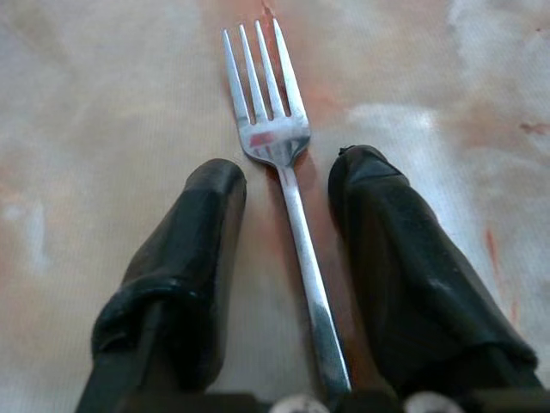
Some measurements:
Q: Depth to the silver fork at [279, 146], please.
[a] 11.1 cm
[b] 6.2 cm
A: a
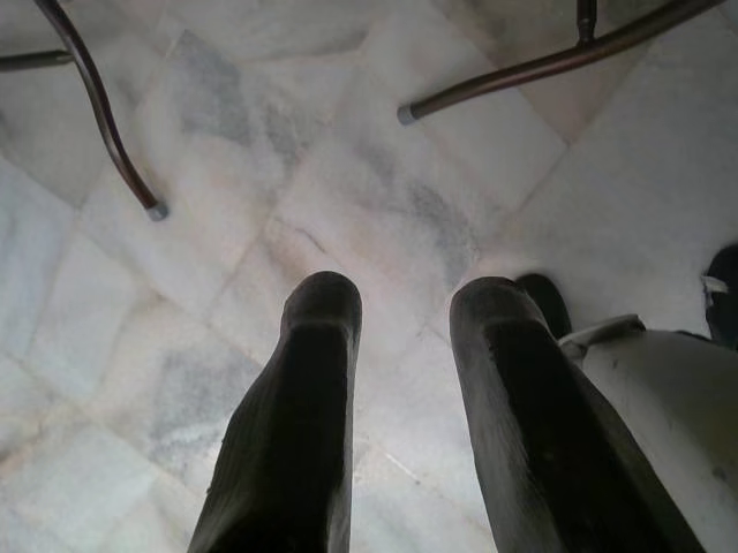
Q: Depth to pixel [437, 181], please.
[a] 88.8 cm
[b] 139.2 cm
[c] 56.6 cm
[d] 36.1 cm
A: c
